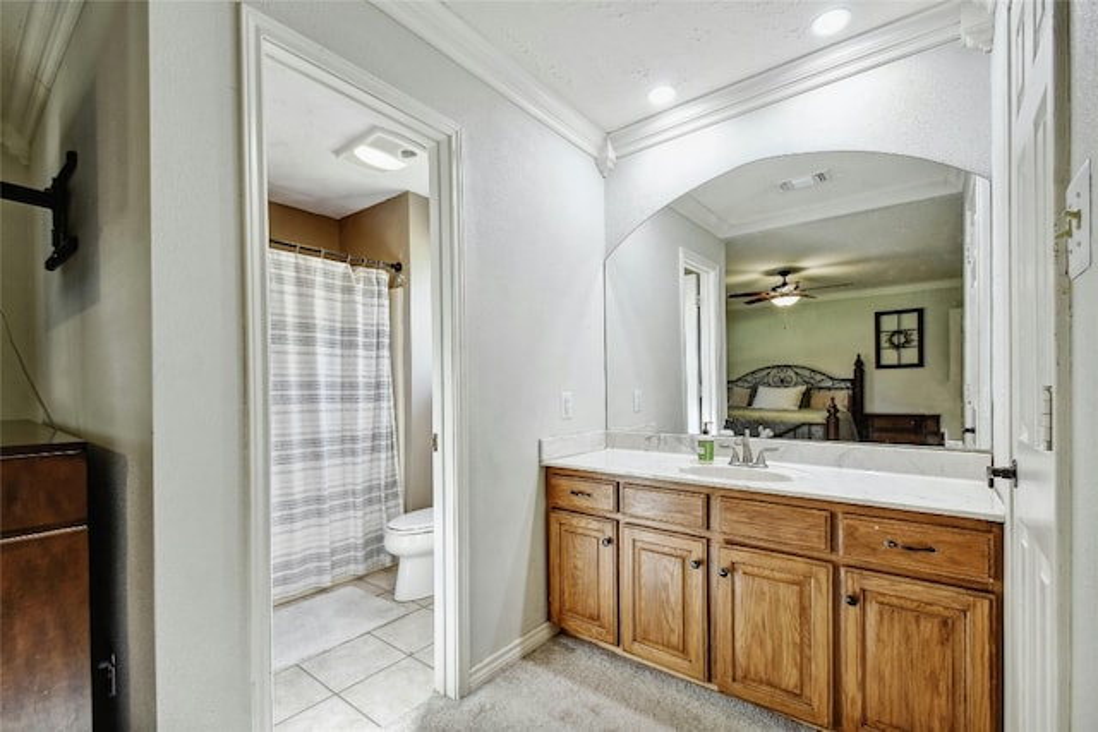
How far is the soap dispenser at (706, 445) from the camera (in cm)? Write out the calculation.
Opposite edges: (705, 421), (705, 464)
Real span ≈ 20.2 cm
Span in pixels = 464 − 421 = 43 px
Focal length ≈ 480 px
Depth = focal length × real span / span in pixels = 480 × 20.2 / 43 = 225.5 cm
